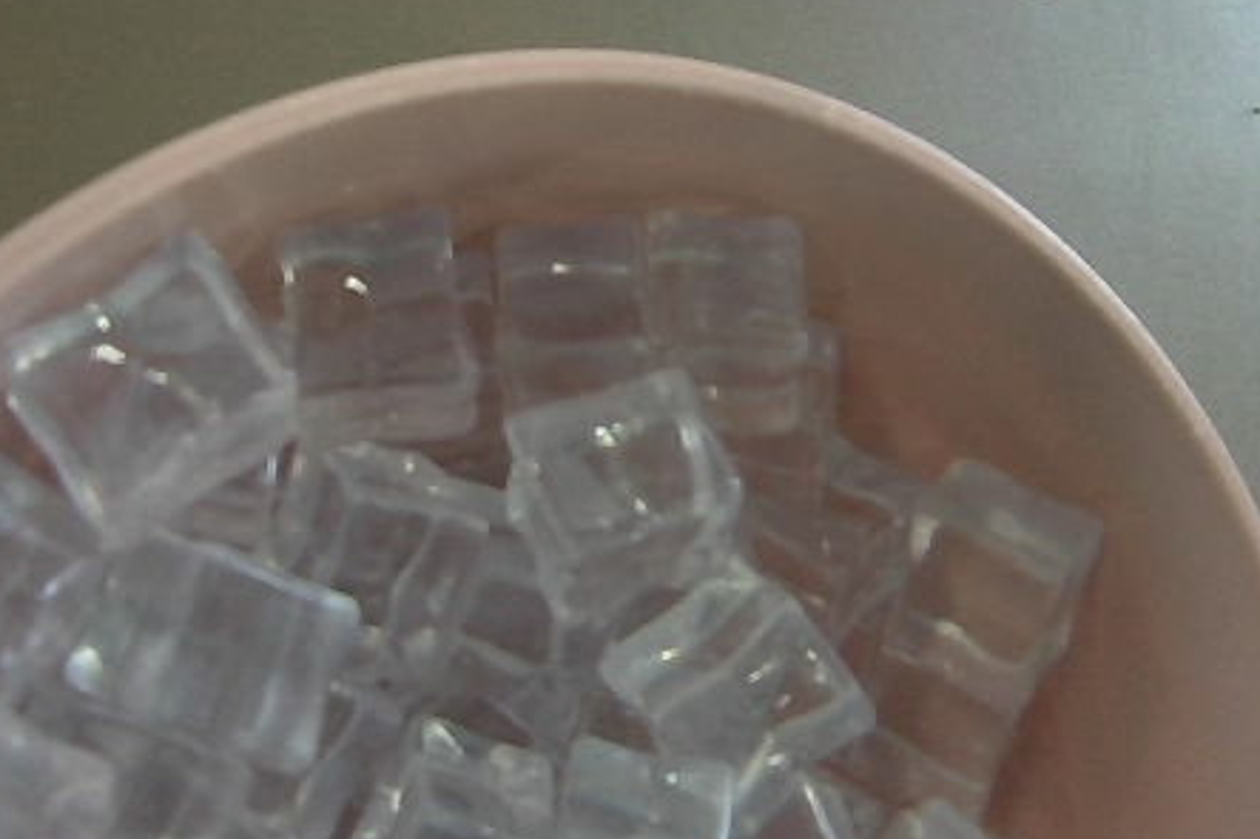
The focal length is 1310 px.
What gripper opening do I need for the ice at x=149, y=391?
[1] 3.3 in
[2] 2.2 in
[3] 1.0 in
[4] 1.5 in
3
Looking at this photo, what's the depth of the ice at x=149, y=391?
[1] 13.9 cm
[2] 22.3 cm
1
